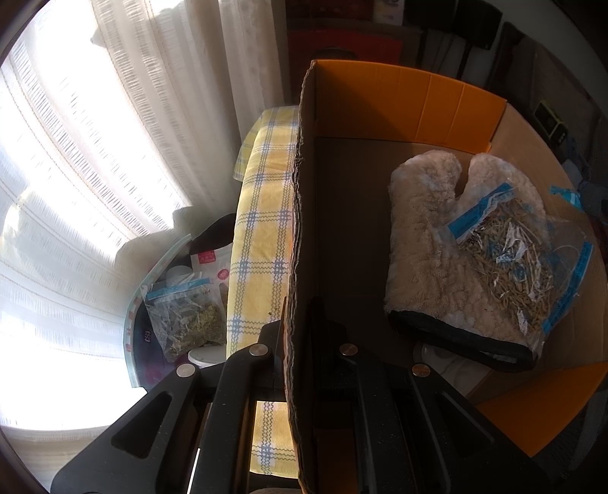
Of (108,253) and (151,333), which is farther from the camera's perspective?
(151,333)

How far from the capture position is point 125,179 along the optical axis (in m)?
0.251

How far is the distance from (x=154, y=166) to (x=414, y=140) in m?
0.361

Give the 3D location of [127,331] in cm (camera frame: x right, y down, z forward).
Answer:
(-34.9, 14.2, 33.9)

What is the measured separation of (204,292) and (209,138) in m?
0.278

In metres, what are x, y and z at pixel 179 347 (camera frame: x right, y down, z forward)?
(-0.250, 0.175, 0.385)

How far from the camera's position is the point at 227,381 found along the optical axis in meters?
0.061

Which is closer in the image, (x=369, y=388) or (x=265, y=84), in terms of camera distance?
(x=369, y=388)

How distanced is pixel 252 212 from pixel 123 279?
12.15 inches

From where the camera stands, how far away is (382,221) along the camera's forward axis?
0.185m

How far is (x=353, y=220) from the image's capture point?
0.187 metres

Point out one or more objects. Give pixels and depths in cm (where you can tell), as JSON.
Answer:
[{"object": "fluffy cream mitt", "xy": [426, 243]}, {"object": "herb bag", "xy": [186, 319], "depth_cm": 39.6}]

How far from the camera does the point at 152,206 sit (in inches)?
12.73

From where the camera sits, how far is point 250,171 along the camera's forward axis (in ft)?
0.845

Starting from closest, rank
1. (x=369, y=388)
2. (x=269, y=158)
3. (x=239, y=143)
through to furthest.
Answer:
(x=369, y=388) → (x=269, y=158) → (x=239, y=143)

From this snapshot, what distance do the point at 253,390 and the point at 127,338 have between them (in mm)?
444

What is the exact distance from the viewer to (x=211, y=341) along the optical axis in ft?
1.362

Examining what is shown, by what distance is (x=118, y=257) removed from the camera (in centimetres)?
31.0
